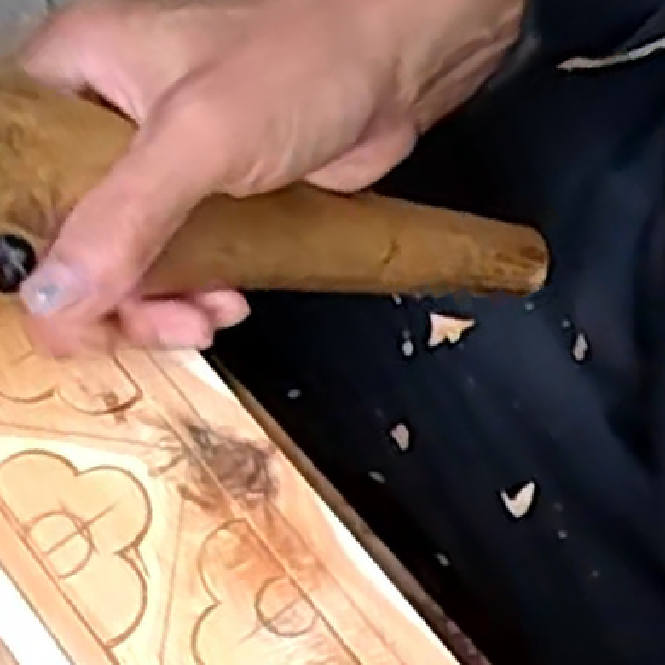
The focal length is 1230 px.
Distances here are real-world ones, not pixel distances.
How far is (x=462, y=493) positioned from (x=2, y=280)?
0.817ft

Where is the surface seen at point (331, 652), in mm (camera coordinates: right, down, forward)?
(0, 90, 341)

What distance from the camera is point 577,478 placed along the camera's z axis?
1.611ft

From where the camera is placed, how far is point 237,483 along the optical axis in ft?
1.183

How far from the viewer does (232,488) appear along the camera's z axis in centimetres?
36.0

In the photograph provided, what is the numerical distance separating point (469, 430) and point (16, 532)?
210 millimetres

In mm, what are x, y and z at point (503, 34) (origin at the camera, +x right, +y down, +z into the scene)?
(48, -84, 362)

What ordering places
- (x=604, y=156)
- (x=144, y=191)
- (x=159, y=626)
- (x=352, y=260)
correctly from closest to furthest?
(x=144, y=191), (x=159, y=626), (x=352, y=260), (x=604, y=156)

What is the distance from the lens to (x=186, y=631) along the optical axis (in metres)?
0.341

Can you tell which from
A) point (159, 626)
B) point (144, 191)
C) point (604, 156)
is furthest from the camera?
point (604, 156)

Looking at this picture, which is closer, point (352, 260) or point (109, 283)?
point (109, 283)

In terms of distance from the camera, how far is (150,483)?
1.177 feet

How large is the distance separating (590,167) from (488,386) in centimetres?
9.2

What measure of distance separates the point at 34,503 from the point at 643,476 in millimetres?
246

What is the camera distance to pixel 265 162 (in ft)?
1.015

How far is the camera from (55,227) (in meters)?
0.307

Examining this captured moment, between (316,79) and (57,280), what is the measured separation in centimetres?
8.2

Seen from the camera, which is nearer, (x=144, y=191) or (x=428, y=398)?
(x=144, y=191)

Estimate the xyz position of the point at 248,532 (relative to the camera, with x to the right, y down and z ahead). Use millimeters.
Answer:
(-24, 58, 354)

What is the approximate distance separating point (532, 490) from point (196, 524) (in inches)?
7.17

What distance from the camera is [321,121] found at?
31.4 centimetres

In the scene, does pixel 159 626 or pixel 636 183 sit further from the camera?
pixel 636 183

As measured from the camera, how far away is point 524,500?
1.616 ft
